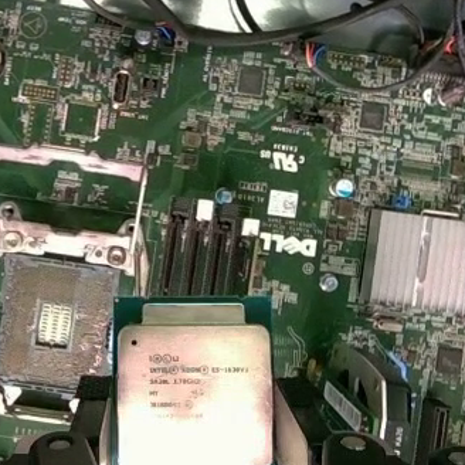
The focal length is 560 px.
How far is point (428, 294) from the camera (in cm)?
24.7
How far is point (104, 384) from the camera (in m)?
0.142
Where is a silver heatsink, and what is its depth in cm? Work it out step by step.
Location: (417, 264)
Endpoints: (412, 309), (424, 215)
Size in the image = √((424 − 412)² + (309 − 215)²) = 95 px
Physical size ≈ 4.2 cm
Distance = focal length × physical size / size in the image = 560 × 4.2 / 95 = 24.8 cm
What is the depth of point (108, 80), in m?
0.255
